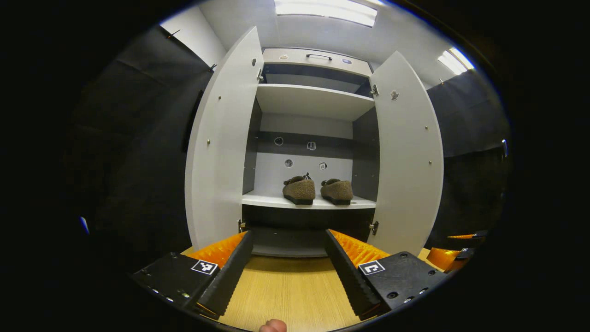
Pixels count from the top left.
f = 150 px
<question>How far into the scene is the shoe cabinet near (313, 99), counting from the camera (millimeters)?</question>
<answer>The depth is 527 millimeters.</answer>
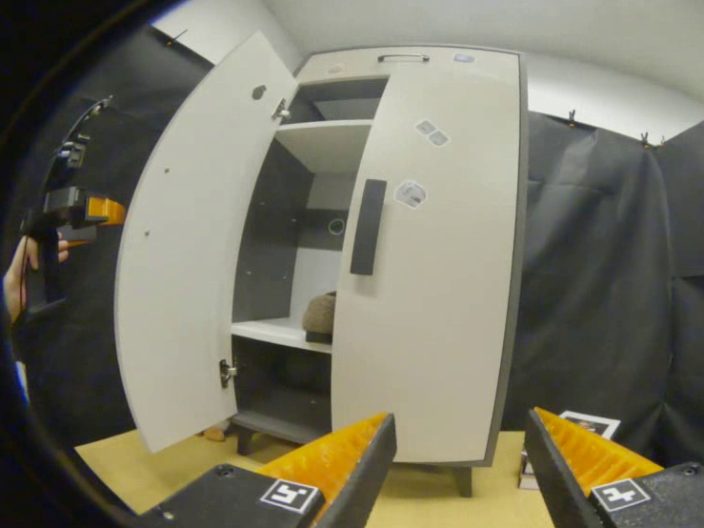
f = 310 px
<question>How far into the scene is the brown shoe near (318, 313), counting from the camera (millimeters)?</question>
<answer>The depth is 464 millimeters.</answer>
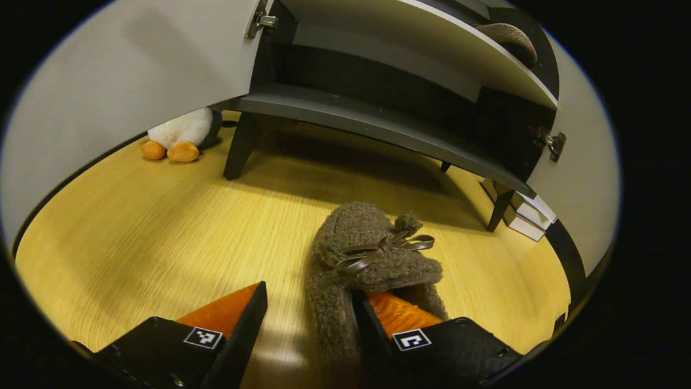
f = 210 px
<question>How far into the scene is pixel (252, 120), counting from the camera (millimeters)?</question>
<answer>The depth is 232 millimeters.</answer>
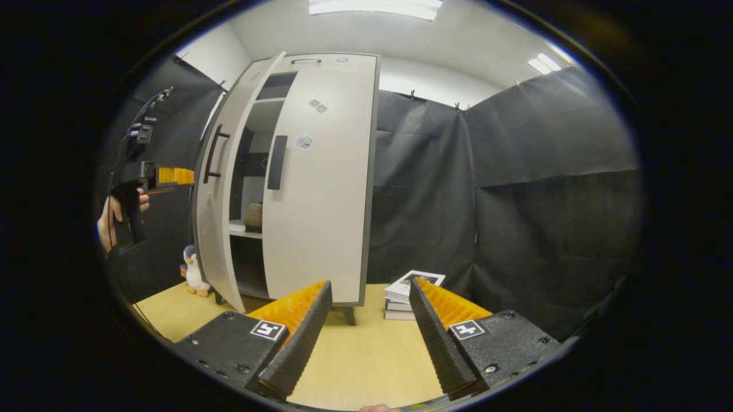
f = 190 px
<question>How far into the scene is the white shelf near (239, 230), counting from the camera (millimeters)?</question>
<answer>The depth is 407 millimeters.</answer>
